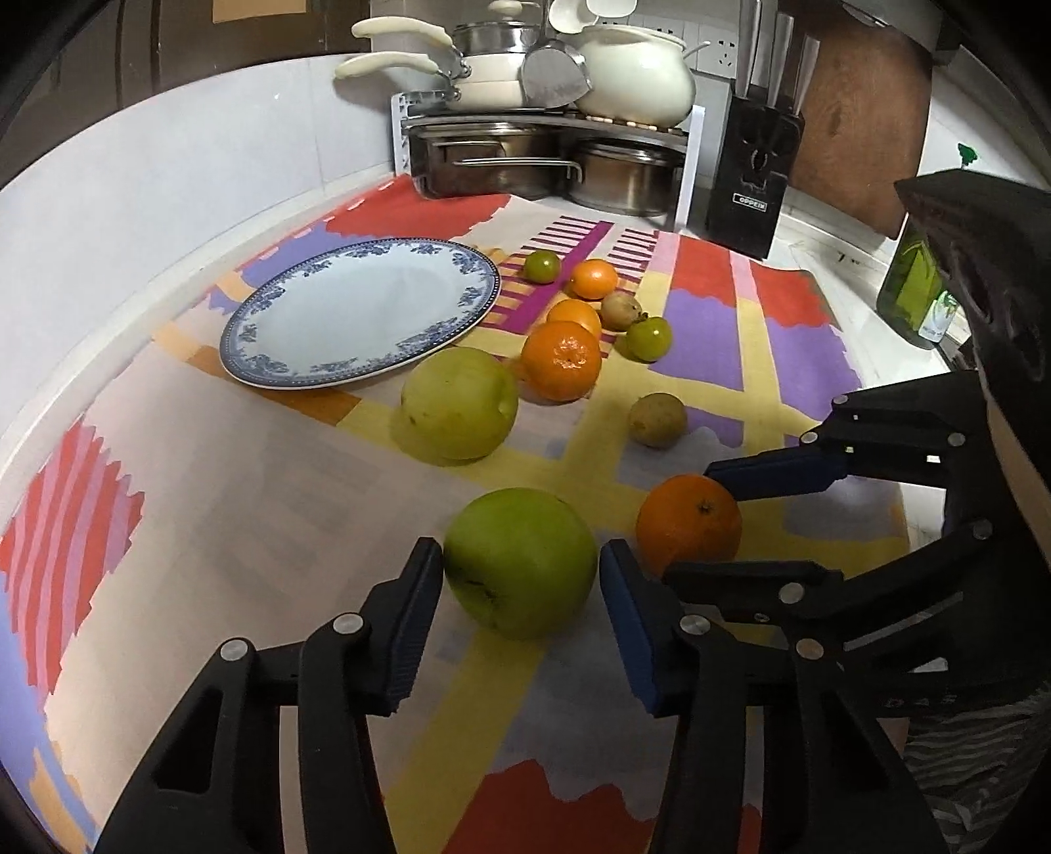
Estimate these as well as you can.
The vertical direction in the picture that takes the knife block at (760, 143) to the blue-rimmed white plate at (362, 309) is down.
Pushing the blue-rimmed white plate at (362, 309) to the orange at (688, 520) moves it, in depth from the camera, closer
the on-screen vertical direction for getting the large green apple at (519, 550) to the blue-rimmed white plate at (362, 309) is up
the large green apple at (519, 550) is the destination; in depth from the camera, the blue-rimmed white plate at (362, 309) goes closer
